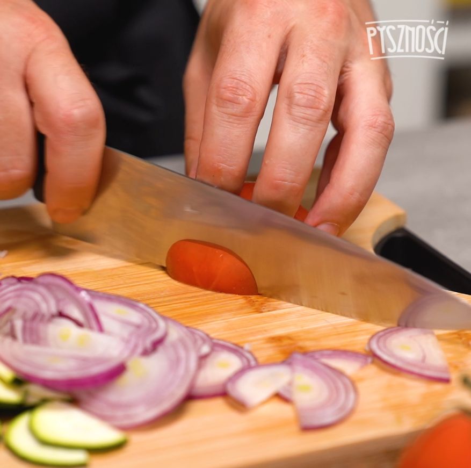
> What's the depth of the sliced zucchini at pixel (72, 428) in this frame?
(A) 42.8 cm (B) 29.5 cm (C) 20.3 cm
A
> I'm curious how long the sliced zucchini at pixel (72, 428) is.
(A) 2.2 cm (B) 3.9 cm
B
